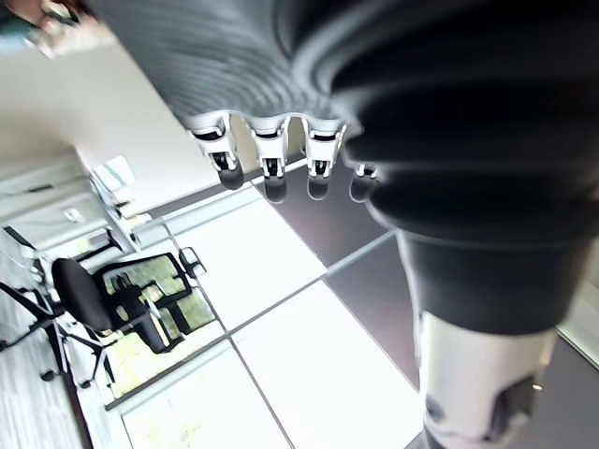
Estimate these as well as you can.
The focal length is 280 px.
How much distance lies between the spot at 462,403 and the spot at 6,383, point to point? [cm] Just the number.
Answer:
187
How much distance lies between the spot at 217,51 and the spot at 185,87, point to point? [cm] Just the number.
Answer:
2
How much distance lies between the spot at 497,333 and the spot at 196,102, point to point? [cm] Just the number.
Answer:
10
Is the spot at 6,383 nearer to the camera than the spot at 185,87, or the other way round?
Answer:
spot at 185,87
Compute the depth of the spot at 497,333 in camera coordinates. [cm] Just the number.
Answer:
6
